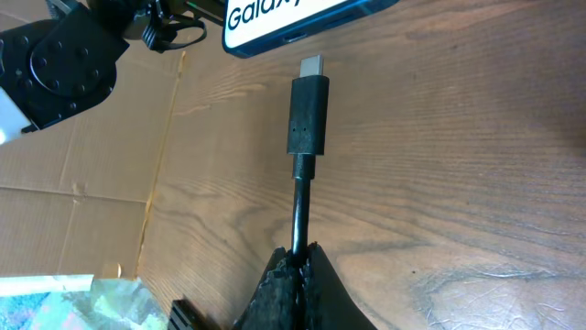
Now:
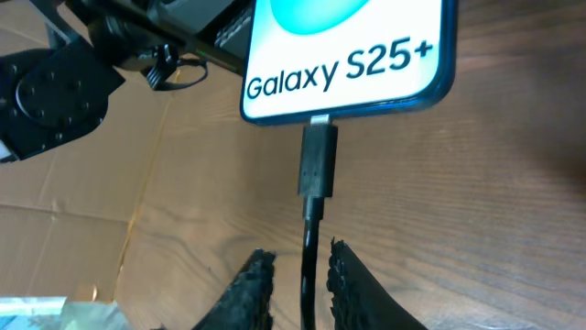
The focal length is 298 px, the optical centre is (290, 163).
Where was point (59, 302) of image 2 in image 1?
[87, 280]
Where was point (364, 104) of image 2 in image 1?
moved
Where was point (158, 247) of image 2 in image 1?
[176, 224]
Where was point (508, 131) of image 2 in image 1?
[520, 81]
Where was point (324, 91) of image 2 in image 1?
moved
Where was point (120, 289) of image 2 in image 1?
[142, 266]
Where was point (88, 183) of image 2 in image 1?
[104, 167]
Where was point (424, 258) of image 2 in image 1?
[434, 214]
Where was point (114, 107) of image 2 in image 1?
[123, 91]
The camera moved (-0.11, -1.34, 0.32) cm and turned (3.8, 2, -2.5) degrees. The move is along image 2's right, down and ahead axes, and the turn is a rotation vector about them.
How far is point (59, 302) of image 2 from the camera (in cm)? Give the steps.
Match in image 1: (87, 280)
Lens distortion: small
Without the rotation = (87, 280) rotated by (-3.8, -2, 2.5) degrees = (60, 297)
Shift in y = 297 - 302 = -5 px, too small to triangulate
Depth ≈ 72.3 cm
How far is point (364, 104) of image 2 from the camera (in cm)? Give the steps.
Match in image 1: it moved, so can't triangulate
Depth ≈ 8.1 cm
